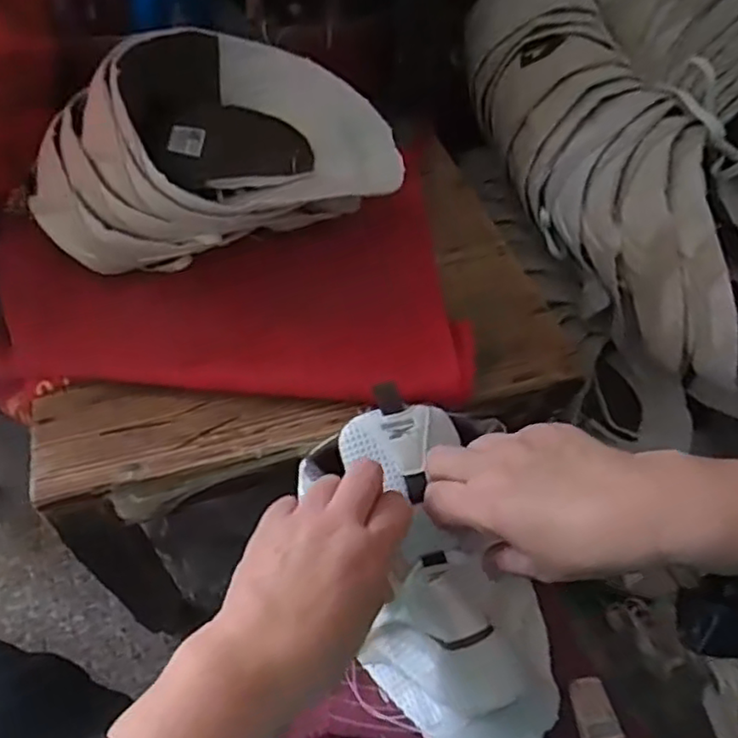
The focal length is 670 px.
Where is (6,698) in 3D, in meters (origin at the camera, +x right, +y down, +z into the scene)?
(-0.239, 0.217, 0.422)

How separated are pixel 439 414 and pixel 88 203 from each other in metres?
0.291

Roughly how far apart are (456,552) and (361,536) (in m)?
0.107

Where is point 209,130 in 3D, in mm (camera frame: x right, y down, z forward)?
(-129, -192, 541)

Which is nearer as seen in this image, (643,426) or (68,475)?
(68,475)

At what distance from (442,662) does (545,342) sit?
0.270m

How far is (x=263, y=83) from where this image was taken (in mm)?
531

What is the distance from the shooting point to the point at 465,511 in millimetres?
367

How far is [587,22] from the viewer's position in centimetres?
62.5

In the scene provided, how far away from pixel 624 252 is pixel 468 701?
14.92 inches

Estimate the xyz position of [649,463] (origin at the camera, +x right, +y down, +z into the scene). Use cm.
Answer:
(13.9, 4.7, 33.3)

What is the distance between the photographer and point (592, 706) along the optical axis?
0.442 m

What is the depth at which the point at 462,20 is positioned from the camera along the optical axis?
663 millimetres

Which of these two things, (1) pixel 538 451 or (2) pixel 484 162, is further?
(2) pixel 484 162

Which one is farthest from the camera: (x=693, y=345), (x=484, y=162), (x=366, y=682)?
(x=484, y=162)

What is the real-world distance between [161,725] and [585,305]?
1.739ft

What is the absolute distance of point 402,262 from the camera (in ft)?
1.845

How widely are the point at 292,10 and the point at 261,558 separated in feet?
1.698

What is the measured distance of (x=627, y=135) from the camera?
0.570 m

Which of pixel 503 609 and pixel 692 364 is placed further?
pixel 692 364

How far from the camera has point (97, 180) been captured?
1.550 feet

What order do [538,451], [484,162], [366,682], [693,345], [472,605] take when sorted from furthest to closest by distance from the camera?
[484,162], [693,345], [366,682], [472,605], [538,451]

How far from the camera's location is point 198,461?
18.71 inches
